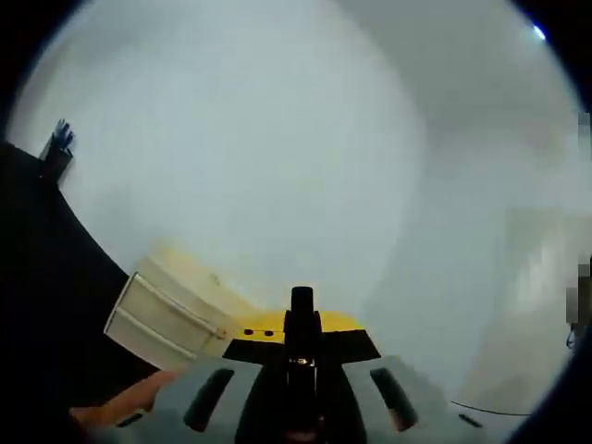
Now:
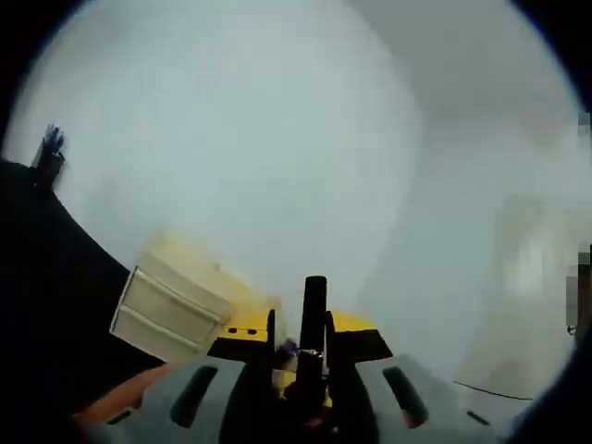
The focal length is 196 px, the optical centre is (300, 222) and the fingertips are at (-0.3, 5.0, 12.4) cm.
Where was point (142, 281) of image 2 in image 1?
[141, 286]
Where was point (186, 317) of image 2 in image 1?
[182, 326]
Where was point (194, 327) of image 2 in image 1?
[190, 337]
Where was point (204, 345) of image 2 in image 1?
[201, 354]
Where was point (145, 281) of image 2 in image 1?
[144, 287]
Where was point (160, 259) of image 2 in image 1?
[160, 267]
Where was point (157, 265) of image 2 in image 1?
[156, 273]
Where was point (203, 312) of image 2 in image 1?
[200, 322]
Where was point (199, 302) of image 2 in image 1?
[195, 312]
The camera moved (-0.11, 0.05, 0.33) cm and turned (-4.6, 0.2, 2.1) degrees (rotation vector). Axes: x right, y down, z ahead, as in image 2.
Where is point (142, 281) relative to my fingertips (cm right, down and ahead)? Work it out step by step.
Same point in image 1: (141, 286)
Lens distortion: too large to triangulate
Estimated depth ≈ 16.3 cm
Right of the camera ≈ -18.0 cm
Down from the camera ≈ 6.8 cm
Offset = (right, down, depth) − fingertips = (-18.0, 6.8, 16.3) − (-0.3, 5.0, 12.4) = (-17.7, 1.8, 3.9) cm
Between the fingers? no
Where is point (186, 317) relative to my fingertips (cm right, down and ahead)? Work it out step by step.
Same point in image 1: (182, 326)
Lens distortion: too large to triangulate
Estimated depth ≈ 19.3 cm
Right of the camera ≈ -14.2 cm
Down from the camera ≈ 11.9 cm
Offset = (right, down, depth) − fingertips = (-14.2, 11.9, 19.3) − (-0.3, 5.0, 12.4) = (-13.9, 6.9, 6.9) cm
Between the fingers? no
